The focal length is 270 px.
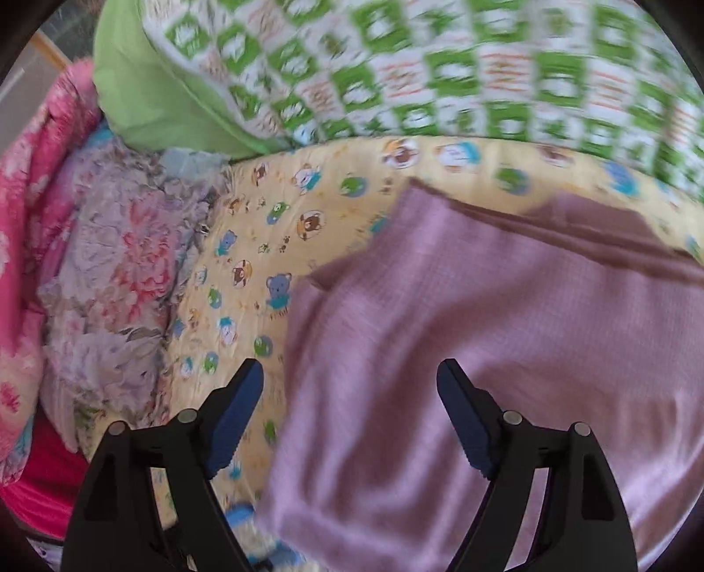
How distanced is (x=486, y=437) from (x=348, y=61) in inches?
10.14

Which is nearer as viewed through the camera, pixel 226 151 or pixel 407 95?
pixel 407 95

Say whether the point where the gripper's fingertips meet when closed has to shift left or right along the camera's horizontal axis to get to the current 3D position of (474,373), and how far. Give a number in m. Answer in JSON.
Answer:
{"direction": "right", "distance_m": 0.067}

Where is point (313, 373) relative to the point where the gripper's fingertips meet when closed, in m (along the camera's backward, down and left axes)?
(-0.032, 0.015, 0.023)

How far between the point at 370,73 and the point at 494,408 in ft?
0.80

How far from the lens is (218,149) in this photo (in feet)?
1.10

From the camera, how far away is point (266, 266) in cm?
24.5

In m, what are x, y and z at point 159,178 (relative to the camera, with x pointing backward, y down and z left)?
(-0.305, -0.166, 0.282)

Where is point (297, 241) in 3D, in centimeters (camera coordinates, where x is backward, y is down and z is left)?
(-23.4, -4.3, 4.6)

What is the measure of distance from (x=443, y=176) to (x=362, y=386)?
163 millimetres

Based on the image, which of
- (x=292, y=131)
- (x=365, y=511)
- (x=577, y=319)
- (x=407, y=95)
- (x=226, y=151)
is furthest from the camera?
(x=226, y=151)

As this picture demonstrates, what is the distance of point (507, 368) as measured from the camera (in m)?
0.12

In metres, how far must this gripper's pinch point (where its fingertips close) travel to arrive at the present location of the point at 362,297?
0.05

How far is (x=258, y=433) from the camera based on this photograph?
0.21 m

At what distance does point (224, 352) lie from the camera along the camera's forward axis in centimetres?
25.8

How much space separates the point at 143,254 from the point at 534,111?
18.40 inches

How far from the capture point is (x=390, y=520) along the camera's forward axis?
0.12 meters

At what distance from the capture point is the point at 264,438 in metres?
0.21

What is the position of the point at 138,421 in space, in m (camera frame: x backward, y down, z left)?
(-0.287, 0.204, 0.328)

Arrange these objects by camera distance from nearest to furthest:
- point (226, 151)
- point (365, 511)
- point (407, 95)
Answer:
point (365, 511) → point (407, 95) → point (226, 151)

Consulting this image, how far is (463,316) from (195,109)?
393mm

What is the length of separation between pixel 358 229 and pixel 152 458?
196 mm

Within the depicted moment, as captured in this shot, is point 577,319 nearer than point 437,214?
Yes

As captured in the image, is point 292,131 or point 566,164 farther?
point 292,131

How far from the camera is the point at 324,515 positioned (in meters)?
0.14

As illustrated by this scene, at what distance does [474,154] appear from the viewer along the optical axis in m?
0.18

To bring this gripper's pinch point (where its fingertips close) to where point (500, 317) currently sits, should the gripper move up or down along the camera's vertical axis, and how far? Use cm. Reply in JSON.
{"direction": "up", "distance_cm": 2.1}
